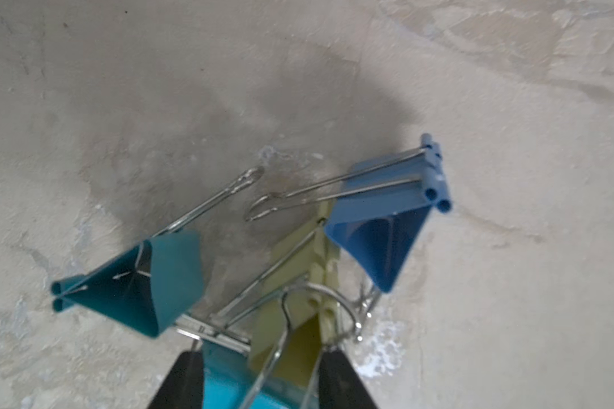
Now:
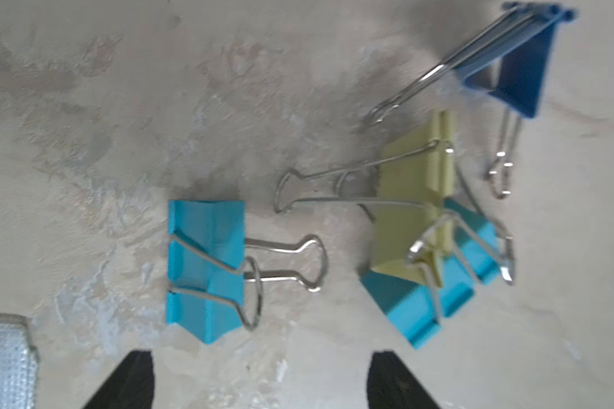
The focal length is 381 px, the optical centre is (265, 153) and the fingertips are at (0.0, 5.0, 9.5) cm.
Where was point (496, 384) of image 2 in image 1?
out of view
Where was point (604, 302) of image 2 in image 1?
out of view
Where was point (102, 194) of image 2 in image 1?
out of view
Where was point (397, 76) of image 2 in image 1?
[298, 182]
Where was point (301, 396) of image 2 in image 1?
out of view
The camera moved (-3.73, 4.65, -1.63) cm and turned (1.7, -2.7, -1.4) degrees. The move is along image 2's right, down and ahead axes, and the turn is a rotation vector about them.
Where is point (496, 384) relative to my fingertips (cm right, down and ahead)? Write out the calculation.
Match in image 1: out of view, so can't triangulate
Estimated depth: about 15.4 cm
Right of the camera: about 9.4 cm
Down from the camera: about 8.8 cm
Offset = (right, down, depth) - fingertips = (9.4, 8.8, 15.4) - (0.0, 5.0, 9.5) = (9.4, 3.8, 5.9) cm
Would closing now pinch that exact spot? no
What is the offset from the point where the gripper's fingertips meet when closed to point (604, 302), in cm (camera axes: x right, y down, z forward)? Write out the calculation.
Match in image 1: out of view, so can't triangulate
Estimated depth: about 15.3 cm
Right of the camera: about 13.7 cm
Down from the camera: about 5.6 cm
Offset = (right, down, depth) - fingertips = (13.7, 5.6, 15.3) - (0.0, 5.0, 9.5) = (13.7, 0.6, 5.8) cm
Would closing now pinch that exact spot? no
